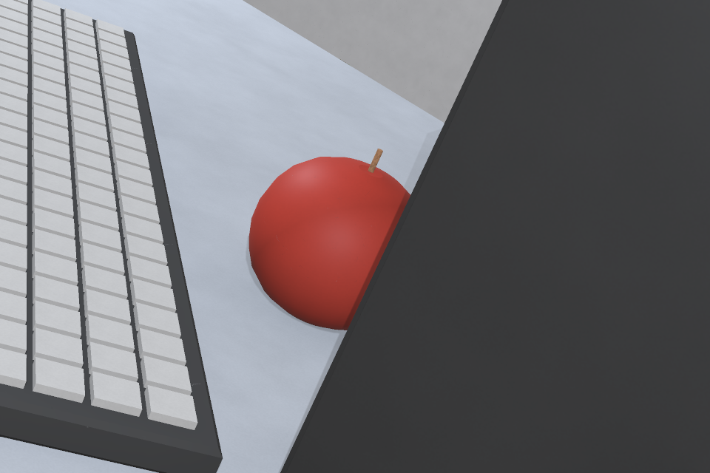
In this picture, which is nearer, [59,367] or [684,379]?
[684,379]

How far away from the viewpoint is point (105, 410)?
44.5 cm

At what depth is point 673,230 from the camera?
372 millimetres

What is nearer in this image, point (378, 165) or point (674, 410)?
point (674, 410)

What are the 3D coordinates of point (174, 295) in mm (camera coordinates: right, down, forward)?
(-70, 23, 538)

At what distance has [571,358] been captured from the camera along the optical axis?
39.0 centimetres

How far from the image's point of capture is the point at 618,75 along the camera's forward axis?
371 millimetres

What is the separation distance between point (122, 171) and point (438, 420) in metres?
0.26

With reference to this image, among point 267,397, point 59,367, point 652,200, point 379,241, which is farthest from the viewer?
point 379,241

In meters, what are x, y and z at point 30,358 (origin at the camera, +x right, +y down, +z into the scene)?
(-0.105, 0.040, 0.454)

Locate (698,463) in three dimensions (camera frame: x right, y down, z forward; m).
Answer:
(0.094, 0.062, 0.381)

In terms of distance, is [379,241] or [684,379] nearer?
[684,379]

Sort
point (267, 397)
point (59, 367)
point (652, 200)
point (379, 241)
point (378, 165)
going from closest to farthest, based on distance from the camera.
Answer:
point (652, 200), point (59, 367), point (267, 397), point (379, 241), point (378, 165)

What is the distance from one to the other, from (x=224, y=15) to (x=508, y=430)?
26.09 inches

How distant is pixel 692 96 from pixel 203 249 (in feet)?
1.00

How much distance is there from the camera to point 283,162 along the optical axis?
0.78m

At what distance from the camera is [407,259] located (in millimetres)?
404

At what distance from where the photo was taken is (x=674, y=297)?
0.38 m

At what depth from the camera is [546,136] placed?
381 mm

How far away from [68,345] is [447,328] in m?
0.14

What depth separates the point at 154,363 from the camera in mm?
479

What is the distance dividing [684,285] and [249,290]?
0.880ft

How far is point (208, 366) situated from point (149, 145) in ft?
0.57
